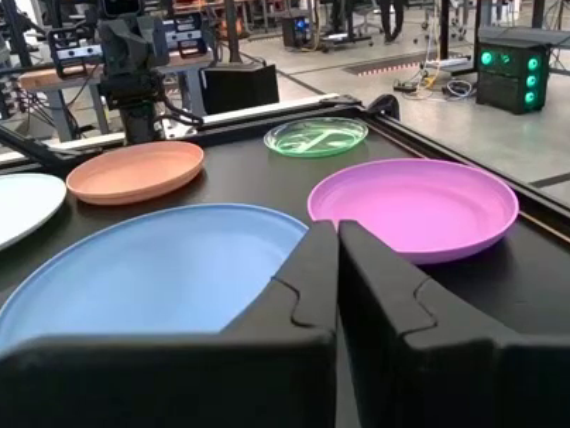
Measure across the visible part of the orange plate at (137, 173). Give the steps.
Real span ≈ 17.9 cm
Edges: (69, 190), (203, 156)
Span in the image = √((203 - 69)² + (190 - 156)²) = 138 px
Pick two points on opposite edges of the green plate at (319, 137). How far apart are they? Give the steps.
Real span ≈ 15.3 cm
Edges: (266, 144), (367, 131)
Span in the image = √((367 - 266)² + (144 - 131)²) = 102 px
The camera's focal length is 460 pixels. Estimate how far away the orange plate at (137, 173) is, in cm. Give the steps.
Depth = focal length × real span / span in the image = 460 × 17.9 / 138 = 59.7 cm
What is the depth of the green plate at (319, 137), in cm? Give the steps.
Depth = focal length × real span / span in the image = 460 × 15.3 / 102 = 69.0 cm
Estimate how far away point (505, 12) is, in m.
3.650
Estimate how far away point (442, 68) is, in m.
3.819
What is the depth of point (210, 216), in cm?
48.4
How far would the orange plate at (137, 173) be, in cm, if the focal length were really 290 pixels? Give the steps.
Depth = focal length × real span / span in the image = 290 × 17.9 / 138 = 37.6 cm
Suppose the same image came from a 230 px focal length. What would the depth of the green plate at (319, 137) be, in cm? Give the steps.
Depth = focal length × real span / span in the image = 230 × 15.3 / 102 = 34.5 cm
